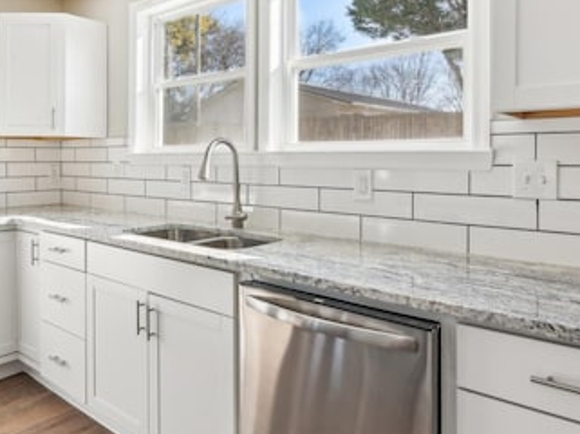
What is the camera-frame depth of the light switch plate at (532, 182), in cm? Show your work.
Edges: (511, 179), (557, 179)
Physical size across the line of sight ≈ 15.0 cm
Size in the image = 557 - 511 = 46 px
Focal length ≈ 510 px
Depth = focal length · physical size / size in the image = 510 · 15.0 / 46 = 166.3 cm
